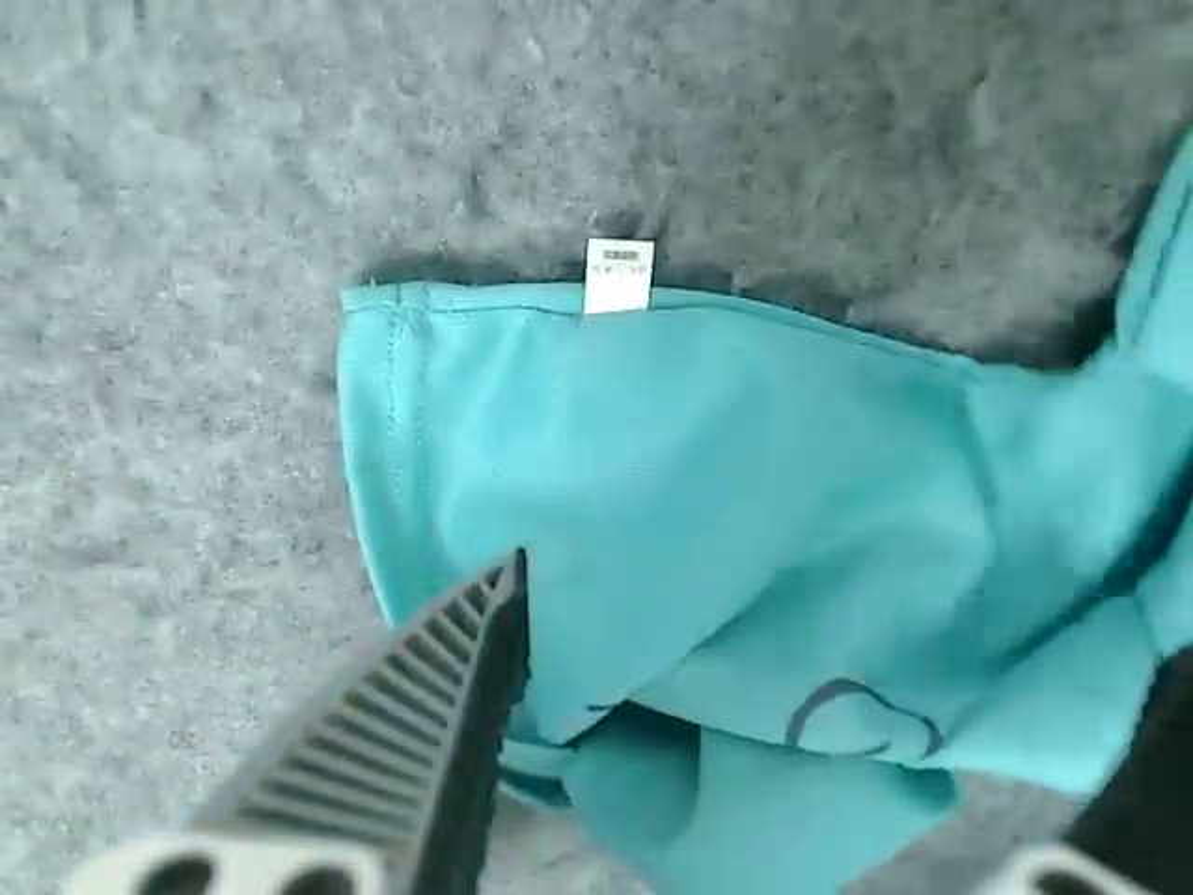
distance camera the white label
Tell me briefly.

Approximately 17 cm.

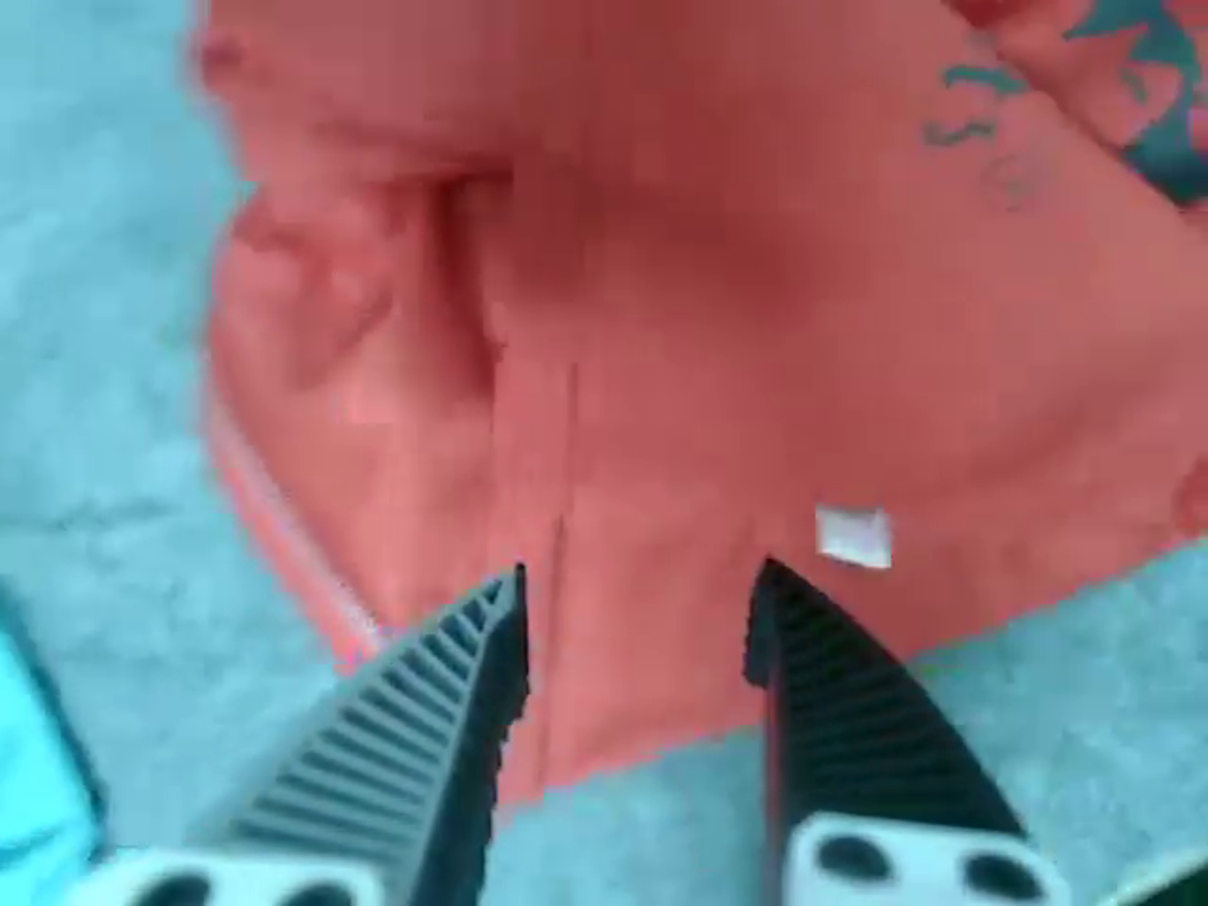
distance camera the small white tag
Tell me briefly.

Approximately 19 cm.

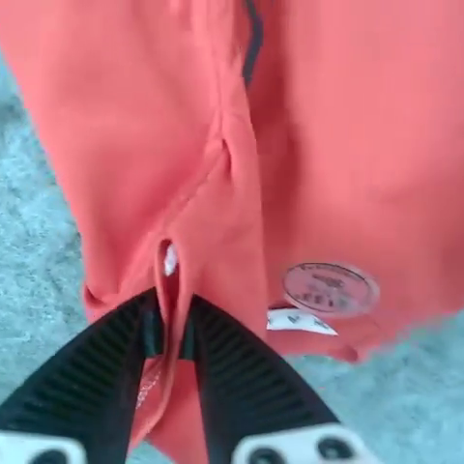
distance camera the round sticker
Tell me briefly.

Approximately 18 cm.

